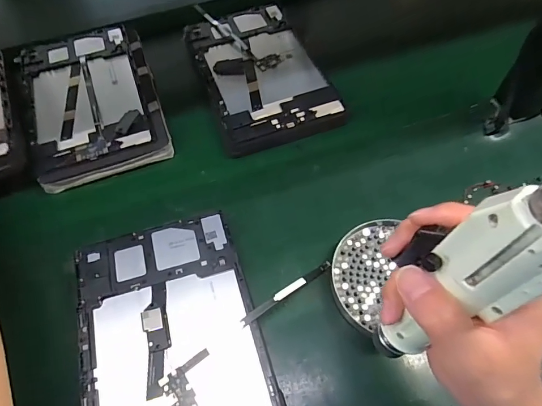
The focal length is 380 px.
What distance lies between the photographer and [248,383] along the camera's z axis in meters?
0.31

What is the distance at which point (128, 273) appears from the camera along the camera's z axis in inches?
13.84

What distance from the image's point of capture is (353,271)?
0.37 meters

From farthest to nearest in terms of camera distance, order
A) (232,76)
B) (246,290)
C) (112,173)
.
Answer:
(232,76), (112,173), (246,290)

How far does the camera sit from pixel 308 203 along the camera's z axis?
0.41m

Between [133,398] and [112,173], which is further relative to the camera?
[112,173]

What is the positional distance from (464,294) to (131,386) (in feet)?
0.84

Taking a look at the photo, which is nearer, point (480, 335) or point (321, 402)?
point (480, 335)

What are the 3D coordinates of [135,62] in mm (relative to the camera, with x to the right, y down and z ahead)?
(-190, -197, 525)

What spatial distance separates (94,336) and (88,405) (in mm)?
53

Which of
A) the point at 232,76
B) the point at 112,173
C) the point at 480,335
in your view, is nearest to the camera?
the point at 480,335

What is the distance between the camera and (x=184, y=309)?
334 millimetres

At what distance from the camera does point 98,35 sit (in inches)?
21.83

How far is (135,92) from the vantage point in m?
0.49

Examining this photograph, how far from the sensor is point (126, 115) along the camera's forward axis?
18.08 inches

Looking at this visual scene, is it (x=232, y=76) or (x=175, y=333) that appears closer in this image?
(x=175, y=333)

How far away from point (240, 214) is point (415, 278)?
0.760ft

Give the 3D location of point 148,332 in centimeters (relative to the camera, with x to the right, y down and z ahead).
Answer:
(-10.4, 11.0, 32.2)

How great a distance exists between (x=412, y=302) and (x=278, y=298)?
0.16 meters

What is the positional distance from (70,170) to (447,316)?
16.12 inches

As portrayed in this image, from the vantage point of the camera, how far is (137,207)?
1.302 ft

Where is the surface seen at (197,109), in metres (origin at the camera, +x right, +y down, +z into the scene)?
(-0.097, -0.124, 0.501)

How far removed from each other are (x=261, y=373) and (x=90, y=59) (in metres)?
0.47
